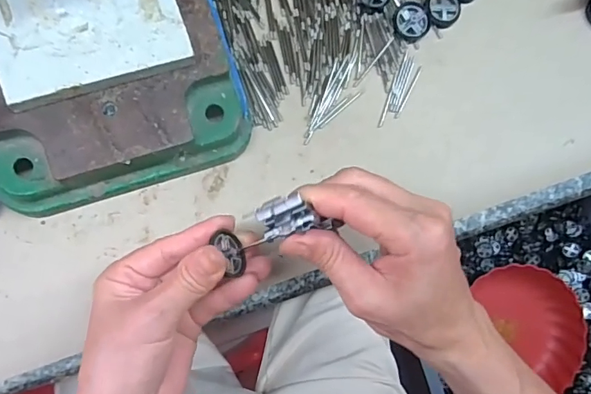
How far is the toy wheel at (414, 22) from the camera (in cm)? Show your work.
Edge pixels: (411, 1), (411, 43)
Actual span ≈ 3.1 cm
Span in the image = 43 − 1 = 42 px
Focal length ≈ 460 px
Depth = focal length × actual span ÷ span in the image = 460 × 3.1 ÷ 42 = 34.0 cm
